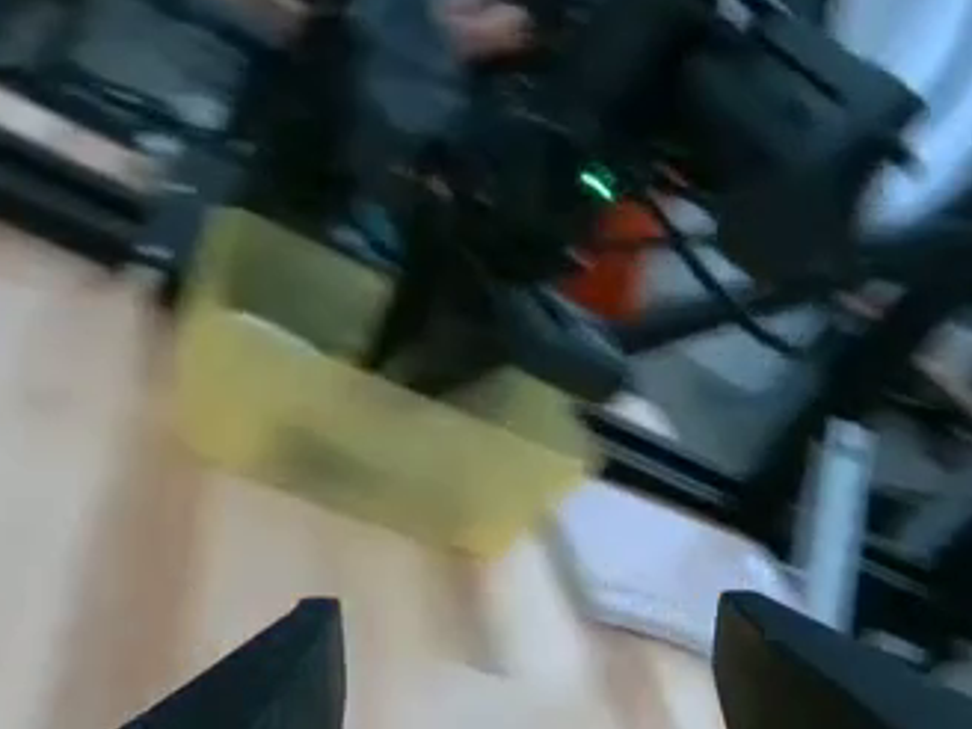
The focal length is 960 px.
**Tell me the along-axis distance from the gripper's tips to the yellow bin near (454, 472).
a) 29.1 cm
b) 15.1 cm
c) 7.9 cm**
a)

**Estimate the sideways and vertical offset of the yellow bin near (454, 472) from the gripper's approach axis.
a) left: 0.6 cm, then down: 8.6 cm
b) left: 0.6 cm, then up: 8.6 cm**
a)

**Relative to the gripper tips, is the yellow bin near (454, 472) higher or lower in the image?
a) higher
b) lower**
a)

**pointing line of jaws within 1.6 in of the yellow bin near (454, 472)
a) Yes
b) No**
b)

